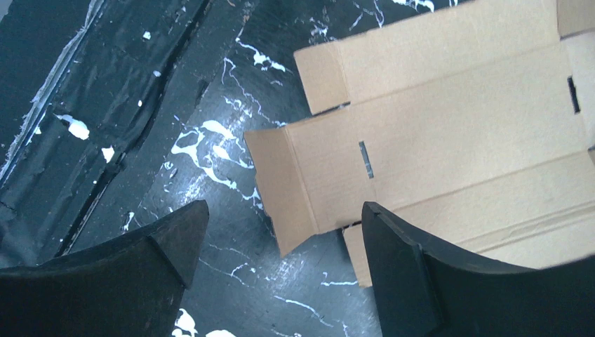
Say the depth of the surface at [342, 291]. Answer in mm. Approximately 246 millimetres.
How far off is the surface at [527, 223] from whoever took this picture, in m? Approximately 0.25 metres.
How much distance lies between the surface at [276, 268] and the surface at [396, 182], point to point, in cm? Approximately 12 centimetres.
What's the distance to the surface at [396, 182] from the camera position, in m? Approximately 0.24 metres.
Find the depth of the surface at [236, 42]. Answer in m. Approximately 0.23 metres.
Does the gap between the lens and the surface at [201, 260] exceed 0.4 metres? No.
